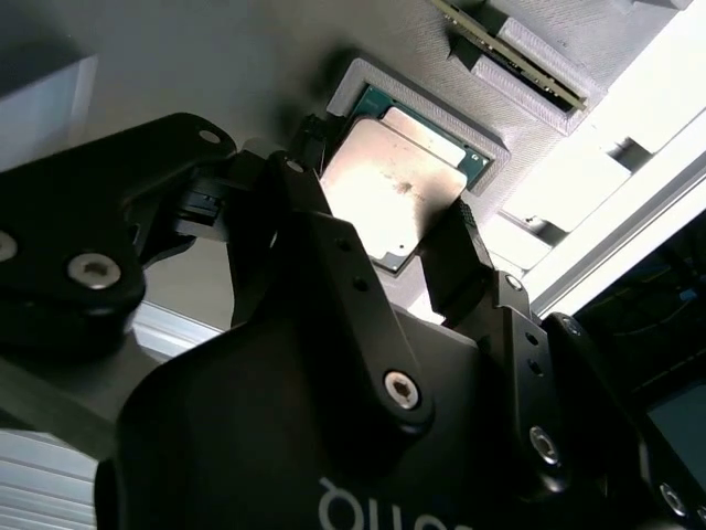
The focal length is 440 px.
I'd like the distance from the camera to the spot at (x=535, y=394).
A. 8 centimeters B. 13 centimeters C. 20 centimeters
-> A. 8 centimeters
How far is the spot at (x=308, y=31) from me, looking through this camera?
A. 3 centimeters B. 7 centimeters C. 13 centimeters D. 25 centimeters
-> C. 13 centimeters
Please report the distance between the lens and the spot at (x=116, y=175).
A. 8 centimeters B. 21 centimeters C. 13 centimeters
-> A. 8 centimeters
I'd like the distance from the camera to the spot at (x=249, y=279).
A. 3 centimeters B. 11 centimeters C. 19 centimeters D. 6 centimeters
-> B. 11 centimeters
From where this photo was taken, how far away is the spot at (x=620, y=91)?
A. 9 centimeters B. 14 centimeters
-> B. 14 centimeters
